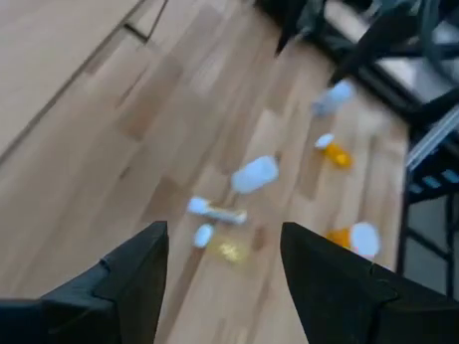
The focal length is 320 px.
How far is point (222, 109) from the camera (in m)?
0.466
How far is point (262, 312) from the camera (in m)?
0.397
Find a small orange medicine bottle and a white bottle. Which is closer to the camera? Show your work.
Small orange medicine bottle: pixel (337, 154), depth ≈ 52.5 cm
White bottle: pixel (260, 172), depth ≈ 39.0 cm
Depths: 39.0 < 52.5
Closer to the camera: white bottle
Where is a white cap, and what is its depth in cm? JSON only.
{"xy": [363, 233], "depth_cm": 42.3}
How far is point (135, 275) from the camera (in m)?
0.068
